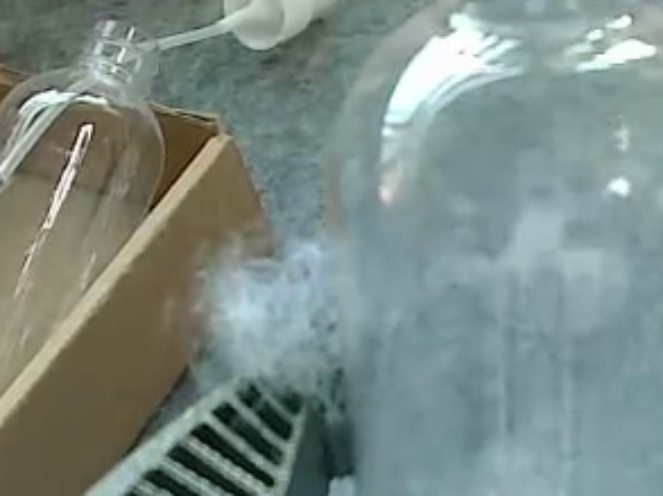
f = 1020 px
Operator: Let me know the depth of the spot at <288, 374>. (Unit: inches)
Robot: Approx. 4.7 in.
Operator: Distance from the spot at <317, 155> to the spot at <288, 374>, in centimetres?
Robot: Approx. 17.8 cm.
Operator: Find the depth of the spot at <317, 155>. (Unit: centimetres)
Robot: Approx. 29.4 cm.
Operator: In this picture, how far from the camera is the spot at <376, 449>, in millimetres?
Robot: Approx. 119 mm.
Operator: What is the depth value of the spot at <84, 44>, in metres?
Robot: Approx. 0.365 m.
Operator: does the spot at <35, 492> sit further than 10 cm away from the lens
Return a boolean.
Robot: True
